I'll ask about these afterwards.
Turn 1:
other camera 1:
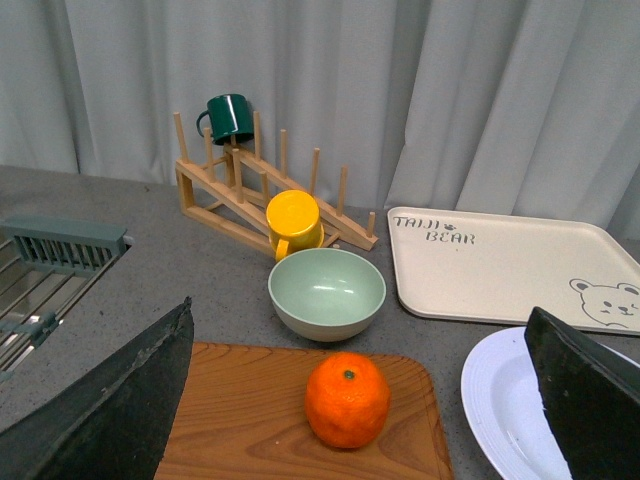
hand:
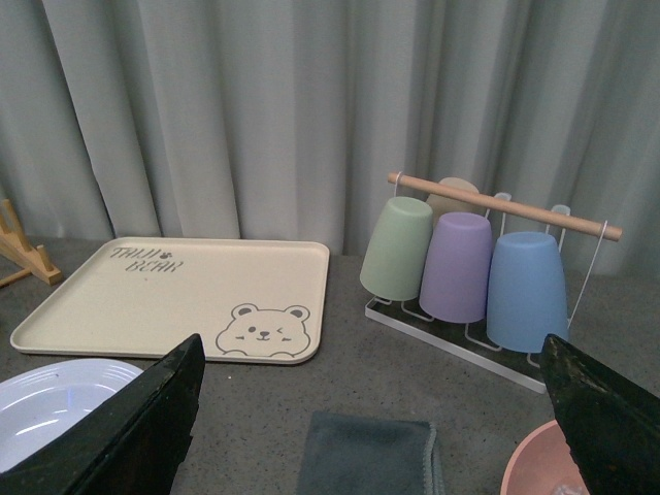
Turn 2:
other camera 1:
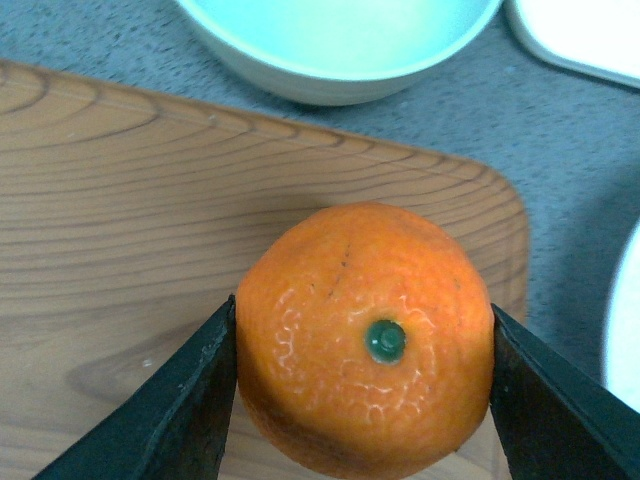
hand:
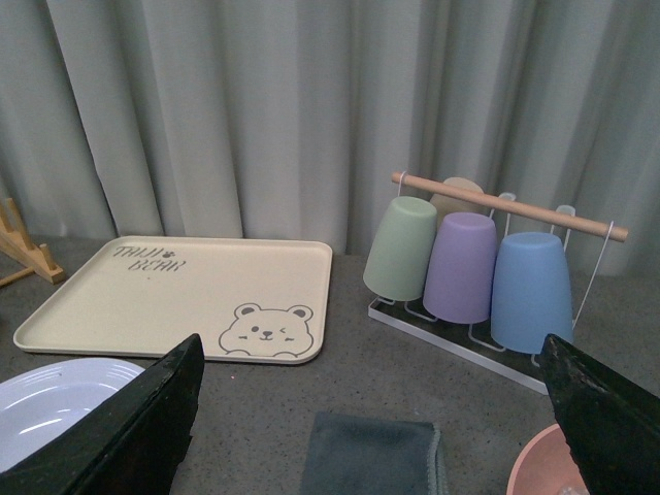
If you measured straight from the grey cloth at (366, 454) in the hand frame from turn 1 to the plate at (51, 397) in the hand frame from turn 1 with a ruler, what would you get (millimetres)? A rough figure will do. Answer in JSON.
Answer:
{"result_mm": 317}
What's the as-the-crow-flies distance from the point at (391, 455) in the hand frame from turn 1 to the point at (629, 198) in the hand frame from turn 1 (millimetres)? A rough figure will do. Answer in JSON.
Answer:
{"result_mm": 524}
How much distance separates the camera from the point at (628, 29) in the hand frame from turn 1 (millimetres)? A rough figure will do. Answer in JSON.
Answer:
{"result_mm": 531}
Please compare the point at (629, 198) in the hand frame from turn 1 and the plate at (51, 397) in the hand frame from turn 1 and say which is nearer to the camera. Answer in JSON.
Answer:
{"result": "plate at (51, 397) in the hand frame from turn 1"}
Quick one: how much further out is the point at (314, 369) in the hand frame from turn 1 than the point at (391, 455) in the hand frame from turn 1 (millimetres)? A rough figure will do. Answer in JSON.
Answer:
{"result_mm": 101}
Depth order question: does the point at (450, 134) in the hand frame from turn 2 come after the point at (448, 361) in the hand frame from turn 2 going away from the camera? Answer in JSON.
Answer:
{"result": true}
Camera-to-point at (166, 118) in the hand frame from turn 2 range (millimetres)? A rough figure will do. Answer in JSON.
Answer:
{"result_mm": 578}
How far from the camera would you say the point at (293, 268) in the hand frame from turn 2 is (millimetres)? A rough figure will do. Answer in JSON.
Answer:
{"result_mm": 640}
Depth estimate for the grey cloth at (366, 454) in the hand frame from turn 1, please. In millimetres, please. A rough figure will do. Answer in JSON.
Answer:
{"result_mm": 367}
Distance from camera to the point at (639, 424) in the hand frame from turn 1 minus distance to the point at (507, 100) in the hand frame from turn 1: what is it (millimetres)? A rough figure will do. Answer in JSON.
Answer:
{"result_mm": -530}
